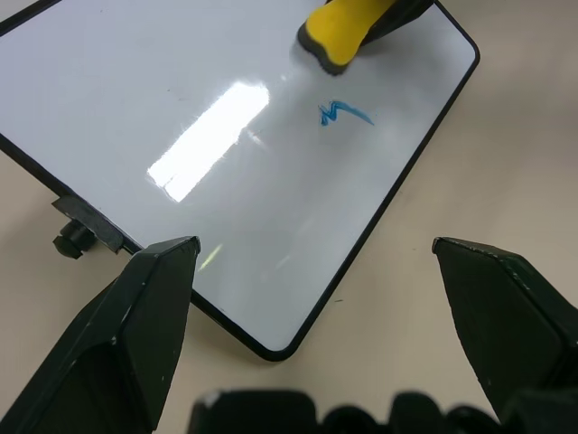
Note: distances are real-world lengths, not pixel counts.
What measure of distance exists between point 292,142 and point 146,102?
7.7 centimetres

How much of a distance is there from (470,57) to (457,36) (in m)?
0.018

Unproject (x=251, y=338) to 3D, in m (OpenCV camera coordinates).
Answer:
(-0.017, 0.056, 0.169)

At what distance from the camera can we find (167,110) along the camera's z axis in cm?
17.5

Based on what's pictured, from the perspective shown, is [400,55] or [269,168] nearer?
[269,168]

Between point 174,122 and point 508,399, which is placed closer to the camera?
point 508,399

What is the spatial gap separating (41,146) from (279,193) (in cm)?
10.9

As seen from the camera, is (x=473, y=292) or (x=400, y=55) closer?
(x=473, y=292)

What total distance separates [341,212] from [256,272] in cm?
6.0

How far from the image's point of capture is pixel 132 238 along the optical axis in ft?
0.518

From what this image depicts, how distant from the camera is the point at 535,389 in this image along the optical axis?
0.064 meters

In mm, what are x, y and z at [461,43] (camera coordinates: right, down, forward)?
(132, -134, 269)

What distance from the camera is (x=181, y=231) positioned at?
0.167m

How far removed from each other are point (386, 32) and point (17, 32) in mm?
189

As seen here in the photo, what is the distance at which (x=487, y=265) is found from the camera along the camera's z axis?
7.9cm

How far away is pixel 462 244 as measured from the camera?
92 mm

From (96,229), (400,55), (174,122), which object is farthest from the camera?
(400,55)

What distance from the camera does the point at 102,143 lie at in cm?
16.1

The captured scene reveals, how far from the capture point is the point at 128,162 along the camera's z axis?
16.4 cm

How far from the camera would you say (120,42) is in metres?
0.173

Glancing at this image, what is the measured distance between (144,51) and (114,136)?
48 millimetres

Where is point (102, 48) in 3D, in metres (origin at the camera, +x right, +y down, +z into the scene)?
(-0.089, -0.082, 0.169)

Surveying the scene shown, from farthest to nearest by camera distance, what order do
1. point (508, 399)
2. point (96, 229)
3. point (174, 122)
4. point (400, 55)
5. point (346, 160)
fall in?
point (400, 55) → point (346, 160) → point (174, 122) → point (96, 229) → point (508, 399)
